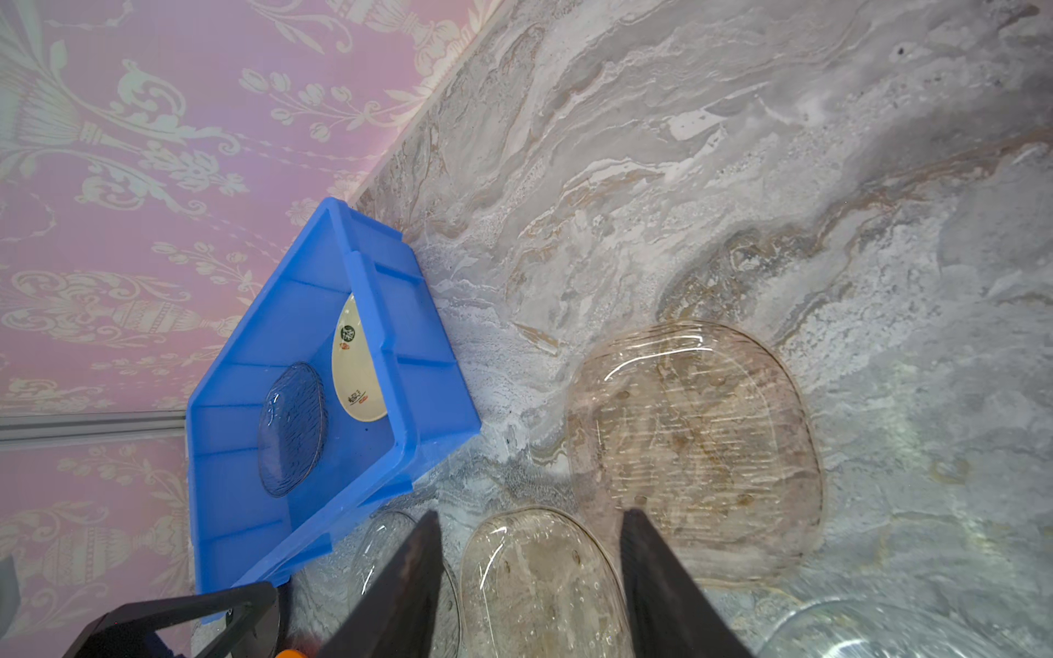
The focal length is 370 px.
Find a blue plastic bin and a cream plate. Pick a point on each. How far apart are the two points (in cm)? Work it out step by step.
Blue plastic bin: pixel (258, 535), depth: about 44.2 cm
Cream plate: pixel (356, 382), depth: about 42.4 cm
Offset in the image plane: about 21.6 cm
Depth offset = 44.2 - 42.4 = 1.8 cm
Total distance = sqrt(offset in the image plane^2 + depth offset^2) = sqrt(21.6^2 + 1.8^2) = 21.7 cm
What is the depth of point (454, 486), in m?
0.342
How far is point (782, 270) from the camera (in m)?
0.225
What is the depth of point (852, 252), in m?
0.208
